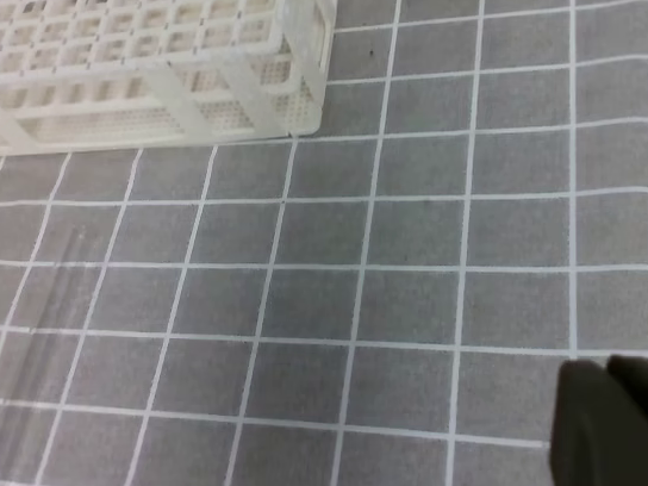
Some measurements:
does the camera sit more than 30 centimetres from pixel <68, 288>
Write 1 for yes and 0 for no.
1

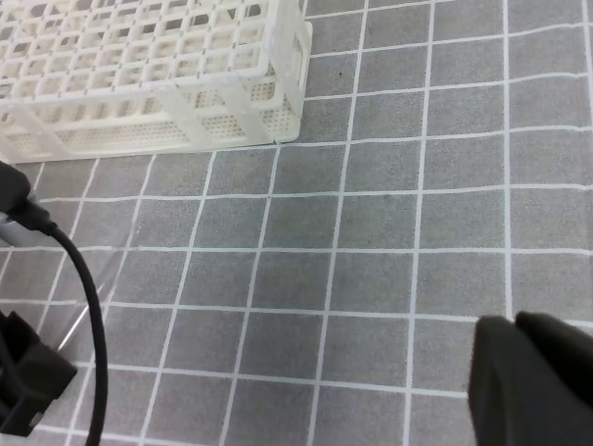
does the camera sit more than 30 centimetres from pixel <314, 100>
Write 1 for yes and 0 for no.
1

